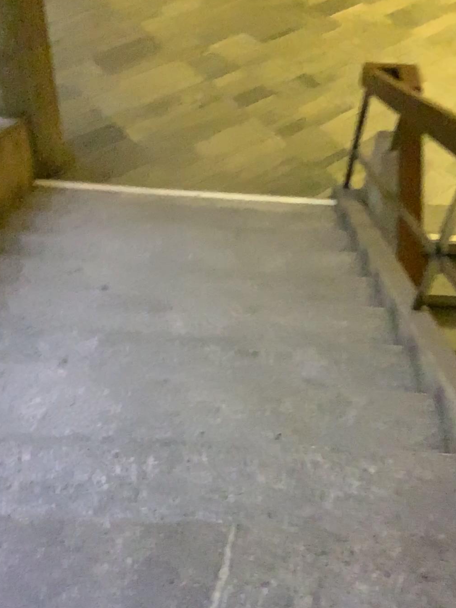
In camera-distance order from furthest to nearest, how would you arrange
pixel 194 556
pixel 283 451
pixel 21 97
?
pixel 21 97 → pixel 283 451 → pixel 194 556

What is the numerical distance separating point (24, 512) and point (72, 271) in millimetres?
1660

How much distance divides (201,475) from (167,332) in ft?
2.93

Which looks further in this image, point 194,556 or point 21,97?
point 21,97

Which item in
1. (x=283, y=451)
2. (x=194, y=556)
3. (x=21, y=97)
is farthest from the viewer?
(x=21, y=97)

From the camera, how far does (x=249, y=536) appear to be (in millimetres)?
1762

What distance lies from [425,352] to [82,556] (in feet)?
5.15

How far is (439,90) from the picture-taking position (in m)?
4.62

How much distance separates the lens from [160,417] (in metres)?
2.23

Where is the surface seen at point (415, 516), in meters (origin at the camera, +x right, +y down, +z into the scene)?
(0.50, 0.57, 1.90)

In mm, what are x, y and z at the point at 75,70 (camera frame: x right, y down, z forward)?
(-966, -1480, 4641)

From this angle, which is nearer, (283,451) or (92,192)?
(283,451)

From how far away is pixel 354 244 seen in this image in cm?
390

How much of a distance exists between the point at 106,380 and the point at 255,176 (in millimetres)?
2759

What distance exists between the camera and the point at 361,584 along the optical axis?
1.66 meters

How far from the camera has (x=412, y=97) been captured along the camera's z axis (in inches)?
118

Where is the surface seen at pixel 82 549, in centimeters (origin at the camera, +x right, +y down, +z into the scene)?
(-34, 58, 169)

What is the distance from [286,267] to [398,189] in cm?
86

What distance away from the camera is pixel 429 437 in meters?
2.27

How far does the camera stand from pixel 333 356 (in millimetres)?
2722

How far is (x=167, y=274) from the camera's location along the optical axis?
131 inches

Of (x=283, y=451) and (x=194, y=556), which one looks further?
(x=283, y=451)

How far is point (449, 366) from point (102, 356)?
121cm
